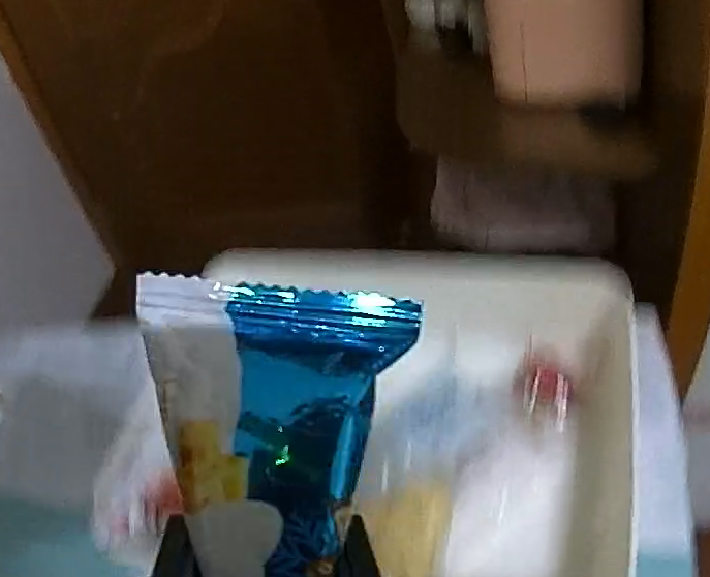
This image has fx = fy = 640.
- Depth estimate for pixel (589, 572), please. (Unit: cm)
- It's 33.1 cm away.
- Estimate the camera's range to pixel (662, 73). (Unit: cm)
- 55.8 cm, roughly.
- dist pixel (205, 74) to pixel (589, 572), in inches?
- Close to 45.8 in.
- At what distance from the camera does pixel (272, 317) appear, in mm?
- Roughly 84 mm from the viewpoint.
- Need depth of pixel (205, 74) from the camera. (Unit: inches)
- About 48.1 in.
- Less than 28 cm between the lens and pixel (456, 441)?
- Nope.
